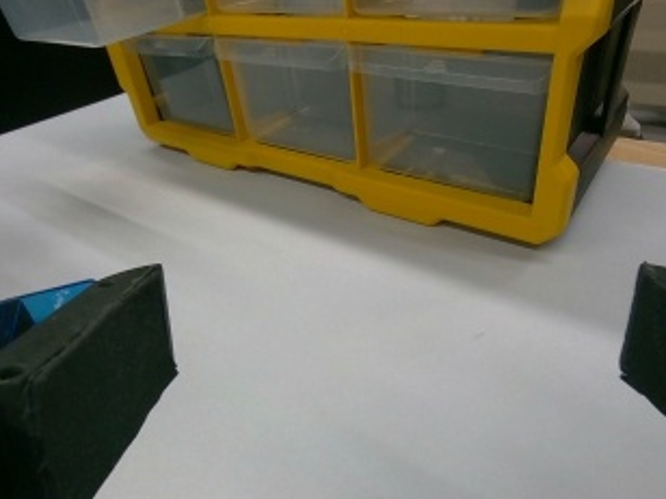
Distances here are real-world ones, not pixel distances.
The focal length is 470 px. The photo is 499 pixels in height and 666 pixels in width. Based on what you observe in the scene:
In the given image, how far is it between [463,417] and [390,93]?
0.187 m

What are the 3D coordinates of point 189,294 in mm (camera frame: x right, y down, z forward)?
(-79, 25, 263)

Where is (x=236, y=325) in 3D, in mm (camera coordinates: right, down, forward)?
(-48, 38, 238)

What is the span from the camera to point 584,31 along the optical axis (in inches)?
7.56

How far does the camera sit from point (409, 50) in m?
0.249

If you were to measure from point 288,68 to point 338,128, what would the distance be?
52 mm

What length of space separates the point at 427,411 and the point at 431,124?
164mm

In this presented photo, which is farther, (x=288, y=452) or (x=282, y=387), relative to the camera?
(x=282, y=387)

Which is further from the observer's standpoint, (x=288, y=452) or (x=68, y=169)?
(x=68, y=169)

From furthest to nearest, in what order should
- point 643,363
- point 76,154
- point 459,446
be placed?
point 76,154 > point 459,446 > point 643,363

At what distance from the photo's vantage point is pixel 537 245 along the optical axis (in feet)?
0.866

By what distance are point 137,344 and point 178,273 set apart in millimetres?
206

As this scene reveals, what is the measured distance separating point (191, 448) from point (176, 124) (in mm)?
327

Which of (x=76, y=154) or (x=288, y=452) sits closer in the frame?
(x=288, y=452)

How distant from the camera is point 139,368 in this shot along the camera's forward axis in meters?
0.084

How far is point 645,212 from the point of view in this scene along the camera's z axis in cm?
27.8

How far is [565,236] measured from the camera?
0.878 ft

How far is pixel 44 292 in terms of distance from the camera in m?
0.245

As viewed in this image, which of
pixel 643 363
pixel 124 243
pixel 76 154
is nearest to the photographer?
pixel 643 363

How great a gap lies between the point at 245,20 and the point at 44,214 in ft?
0.702

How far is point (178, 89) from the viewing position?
0.410 meters

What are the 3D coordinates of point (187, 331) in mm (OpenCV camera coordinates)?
(-73, 41, 238)

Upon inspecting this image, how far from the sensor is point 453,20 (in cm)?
23.0
